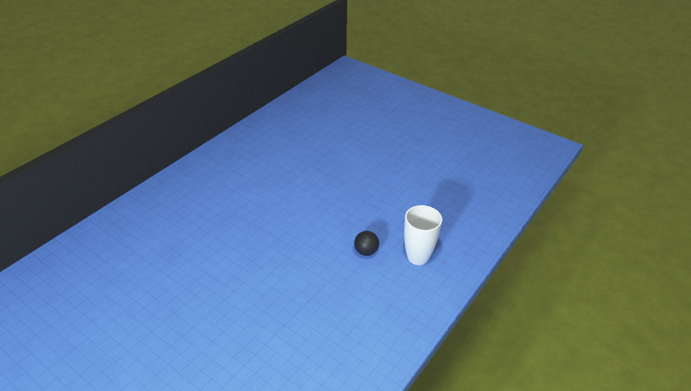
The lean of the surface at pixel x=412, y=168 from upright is 90°.
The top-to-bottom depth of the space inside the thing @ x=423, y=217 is 11.2 cm.
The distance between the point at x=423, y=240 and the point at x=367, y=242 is 12.0 cm.
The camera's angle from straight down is 48°.
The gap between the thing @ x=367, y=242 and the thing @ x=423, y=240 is 5.4 cm.
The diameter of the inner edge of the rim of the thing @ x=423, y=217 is 6.7 cm.
